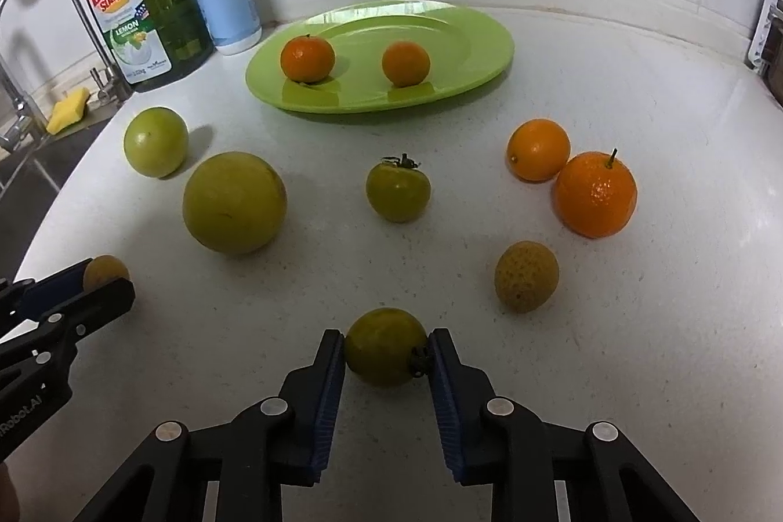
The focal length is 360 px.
Can you estimate how wide the small green fruit seen at [385, 346] actually is in cm?
About 2.7 cm.
Please report the distance between the lens and the green plate seen at [468, 36]. (in cm)
About 26.6 cm.
How far is the green plate seen at [468, 36] away from the small green fruit seen at [385, 346] in cm?
About 27.2 cm.
